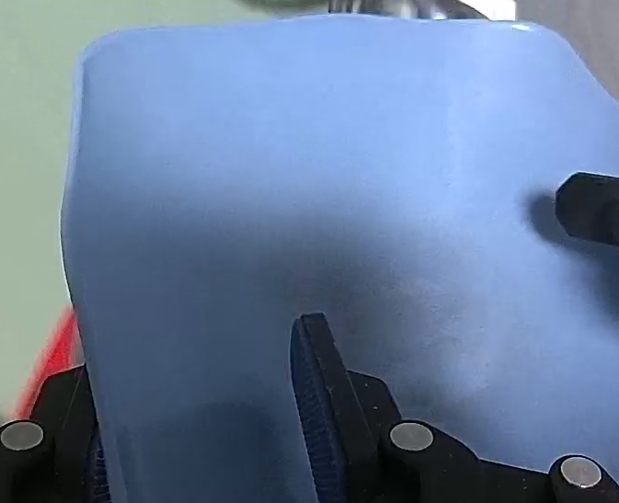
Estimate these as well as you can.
In this photo, of pixel (x=49, y=128) and pixel (x=361, y=122), the more distant one is pixel (x=49, y=128).
The actual distance between pixel (x=390, y=230) and pixel (x=550, y=196) is close to 7.7 centimetres.
Looking at pixel (x=1, y=59) and pixel (x=390, y=230), what sits nearer the lens is pixel (x=390, y=230).
Pixel (x=310, y=93) is at a depth of 20.4 centimetres.
The Euclidean distance from pixel (x=361, y=122) to pixel (x=1, y=59) measures 30.7 centimetres.
